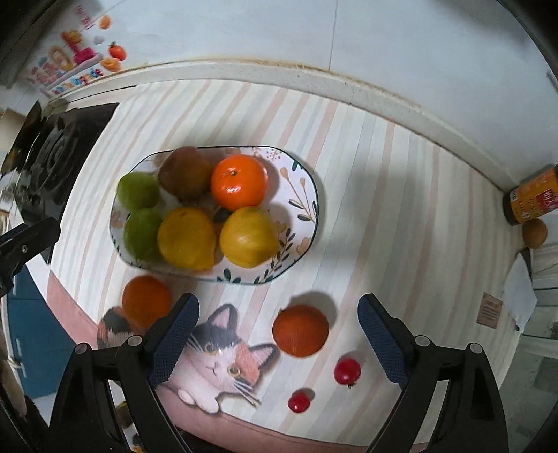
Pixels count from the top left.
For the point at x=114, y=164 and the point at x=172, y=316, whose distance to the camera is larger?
The farther one is the point at x=114, y=164.

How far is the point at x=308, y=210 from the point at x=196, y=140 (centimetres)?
Approximately 19.8 centimeters.

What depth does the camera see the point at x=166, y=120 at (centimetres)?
It's about 29.3 centimeters away.

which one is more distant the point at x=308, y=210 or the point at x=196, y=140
The point at x=196, y=140 sits farther back.

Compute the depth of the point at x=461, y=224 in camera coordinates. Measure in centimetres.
Its depth is about 23.1 centimeters.

